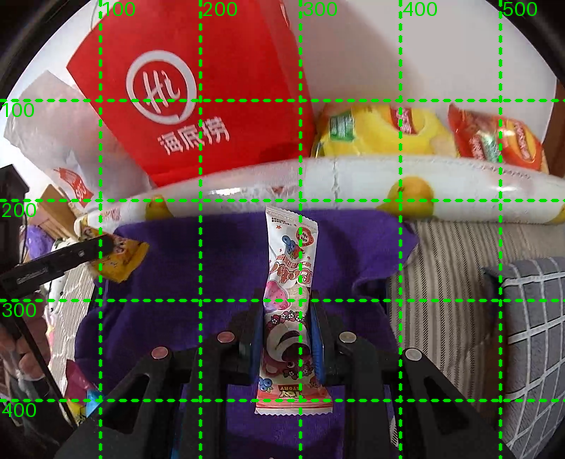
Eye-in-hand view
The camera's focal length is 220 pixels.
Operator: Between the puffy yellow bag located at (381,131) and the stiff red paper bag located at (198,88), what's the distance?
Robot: 181 millimetres
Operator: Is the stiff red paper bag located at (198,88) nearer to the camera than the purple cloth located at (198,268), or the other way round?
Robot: the stiff red paper bag
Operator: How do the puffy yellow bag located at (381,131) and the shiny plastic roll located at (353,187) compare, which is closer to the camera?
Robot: the shiny plastic roll
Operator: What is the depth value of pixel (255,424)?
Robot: 120 millimetres
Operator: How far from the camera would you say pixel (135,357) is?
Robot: 171 millimetres
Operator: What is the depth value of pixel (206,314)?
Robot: 181 millimetres
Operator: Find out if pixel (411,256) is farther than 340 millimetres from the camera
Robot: no
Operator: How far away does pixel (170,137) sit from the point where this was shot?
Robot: 194 millimetres
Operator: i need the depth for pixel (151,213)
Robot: 214 millimetres
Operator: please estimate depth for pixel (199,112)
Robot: 164 millimetres
